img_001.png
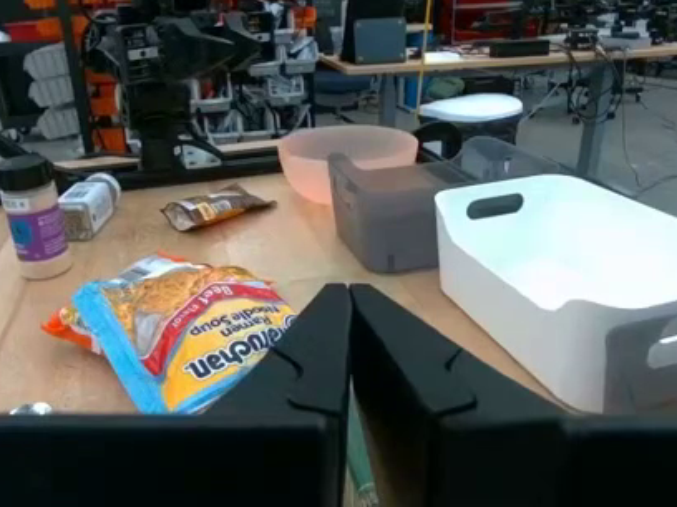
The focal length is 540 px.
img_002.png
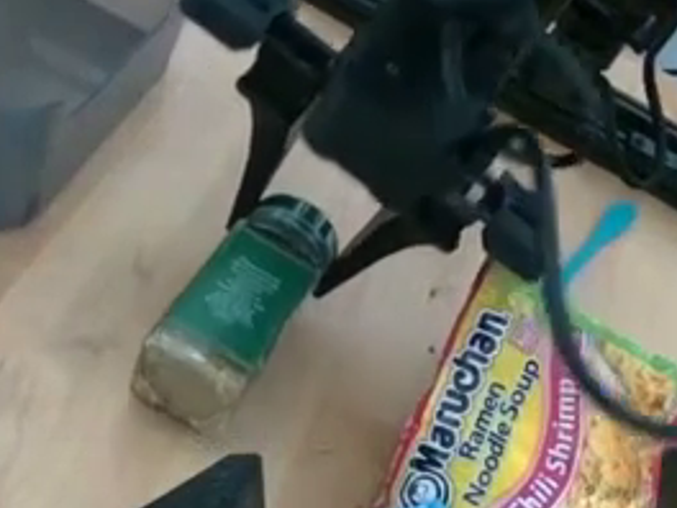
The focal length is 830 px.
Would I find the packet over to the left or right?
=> right
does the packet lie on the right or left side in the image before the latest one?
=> left
